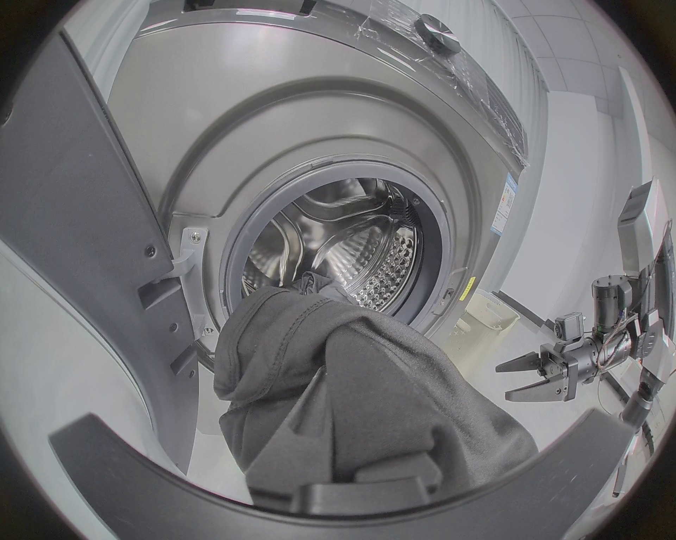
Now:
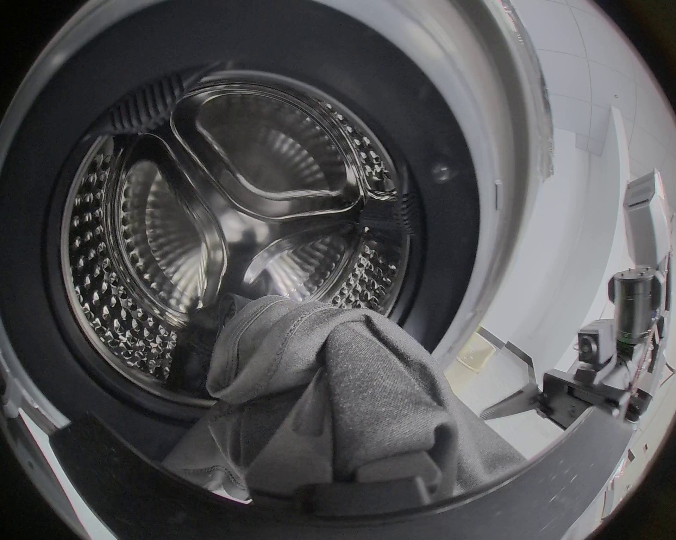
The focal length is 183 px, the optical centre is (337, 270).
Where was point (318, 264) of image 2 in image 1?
[362, 249]
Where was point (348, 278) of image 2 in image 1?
[386, 258]
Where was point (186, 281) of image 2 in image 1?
[271, 270]
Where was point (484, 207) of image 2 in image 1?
[438, 213]
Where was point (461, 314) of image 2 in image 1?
[445, 267]
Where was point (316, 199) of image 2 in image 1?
[358, 203]
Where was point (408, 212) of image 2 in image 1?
[409, 216]
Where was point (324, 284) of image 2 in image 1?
[368, 264]
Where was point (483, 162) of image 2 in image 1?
[432, 196]
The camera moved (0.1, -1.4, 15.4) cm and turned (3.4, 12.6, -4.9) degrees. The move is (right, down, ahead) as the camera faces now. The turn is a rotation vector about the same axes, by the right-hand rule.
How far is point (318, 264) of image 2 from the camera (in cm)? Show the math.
In image 1: (362, 249)
Lens distortion: small
Without the rotation = (362, 249) rotated by (-3.4, -12.6, 4.9) degrees = (323, 261)
Shift in x = 323 - 318 = 5 px, too small to triangulate
Depth: about 41.4 cm
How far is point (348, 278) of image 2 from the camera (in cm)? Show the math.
In image 1: (386, 258)
Lens distortion: small
Without the rotation = (386, 258) rotated by (-3.4, -12.6, 4.9) degrees = (345, 272)
Shift in y = 272 - 278 = -6 px, too small to triangulate
Depth: about 43.6 cm
